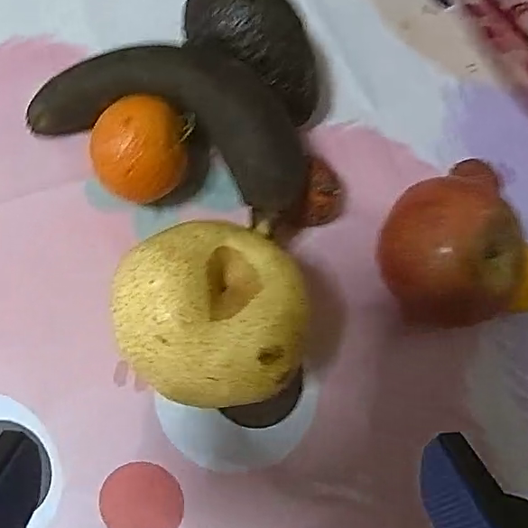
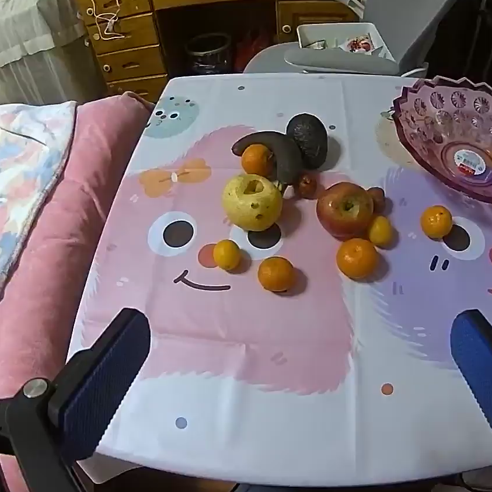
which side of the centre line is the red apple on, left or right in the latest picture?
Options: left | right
right
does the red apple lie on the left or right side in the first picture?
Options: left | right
right
